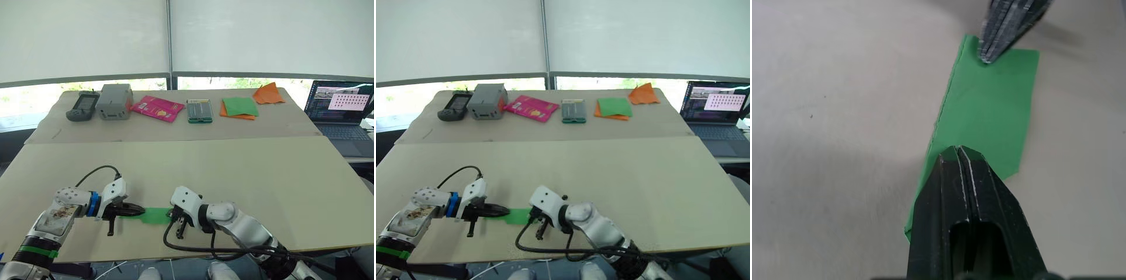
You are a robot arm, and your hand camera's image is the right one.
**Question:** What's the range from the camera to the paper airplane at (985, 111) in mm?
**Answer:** 121

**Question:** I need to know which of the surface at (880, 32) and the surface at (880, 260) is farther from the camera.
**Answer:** surface at (880, 32)

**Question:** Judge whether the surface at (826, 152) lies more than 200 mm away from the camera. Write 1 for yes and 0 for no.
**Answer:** 0

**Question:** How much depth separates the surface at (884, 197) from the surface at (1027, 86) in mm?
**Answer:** 30

